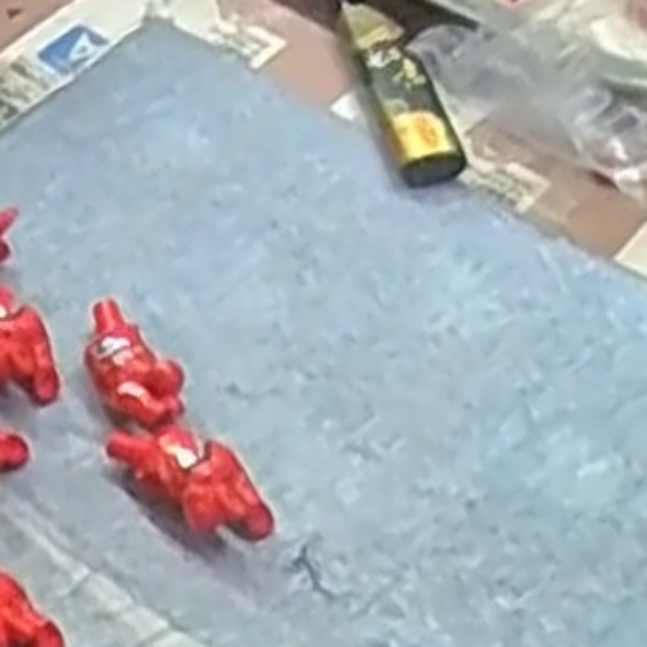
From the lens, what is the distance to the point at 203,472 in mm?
370

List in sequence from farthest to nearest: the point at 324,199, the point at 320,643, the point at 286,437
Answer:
the point at 324,199
the point at 286,437
the point at 320,643

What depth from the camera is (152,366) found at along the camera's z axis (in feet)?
1.29

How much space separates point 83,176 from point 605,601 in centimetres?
18.5

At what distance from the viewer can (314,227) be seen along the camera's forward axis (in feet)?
1.44

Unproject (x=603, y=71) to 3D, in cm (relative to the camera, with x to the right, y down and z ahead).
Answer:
(7.8, -7.1, 44.3)

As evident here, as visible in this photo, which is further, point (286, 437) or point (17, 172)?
point (17, 172)

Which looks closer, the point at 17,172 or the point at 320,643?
the point at 320,643

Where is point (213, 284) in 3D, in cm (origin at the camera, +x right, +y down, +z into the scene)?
(-3.0, -1.1, 42.2)

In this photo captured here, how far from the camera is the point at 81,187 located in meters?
0.44

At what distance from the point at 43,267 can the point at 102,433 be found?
58mm

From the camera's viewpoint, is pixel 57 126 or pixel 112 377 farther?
pixel 57 126

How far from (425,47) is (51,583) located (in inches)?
7.58

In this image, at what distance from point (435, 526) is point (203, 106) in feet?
0.51

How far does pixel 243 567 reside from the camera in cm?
37.1

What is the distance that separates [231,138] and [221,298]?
0.06 m

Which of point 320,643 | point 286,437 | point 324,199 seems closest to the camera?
point 320,643

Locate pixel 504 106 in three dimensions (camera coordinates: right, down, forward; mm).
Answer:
(53, -63, 459)

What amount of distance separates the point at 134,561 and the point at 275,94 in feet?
0.54

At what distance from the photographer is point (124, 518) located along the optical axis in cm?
37.6

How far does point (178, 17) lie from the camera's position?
0.49 m

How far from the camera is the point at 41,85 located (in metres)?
0.47

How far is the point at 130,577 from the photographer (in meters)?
0.37
